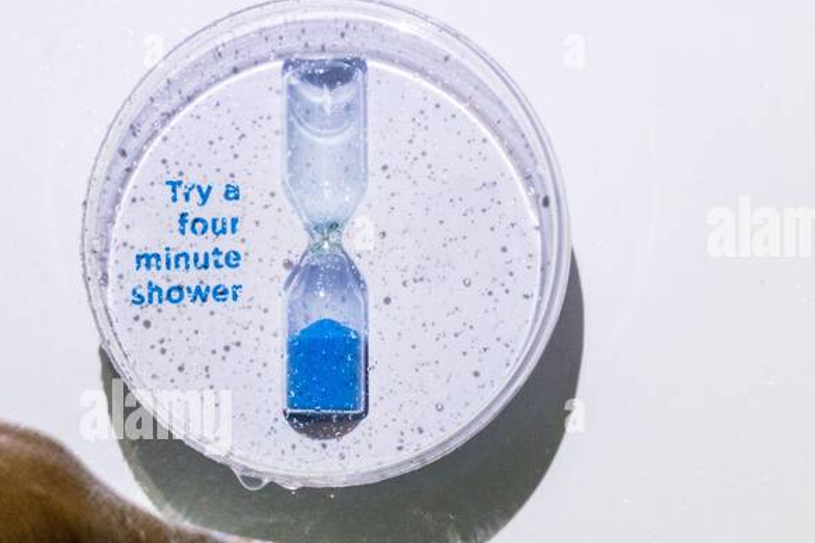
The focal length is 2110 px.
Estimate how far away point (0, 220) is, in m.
0.34
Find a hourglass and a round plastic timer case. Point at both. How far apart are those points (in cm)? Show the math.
Hourglass: pixel (326, 257), depth ≈ 31.9 cm
Round plastic timer case: pixel (326, 243), depth ≈ 31.9 cm
Difference across the image ≈ 0.2 cm
Depth difference = 31.9 - 31.9 = 0.0 cm
Total distance = sqrt(difference across the image^2 + depth difference^2) = sqrt(0.2^2 + 0.0^2) = 0.2 cm
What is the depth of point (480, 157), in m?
0.32
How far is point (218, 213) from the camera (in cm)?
32.1
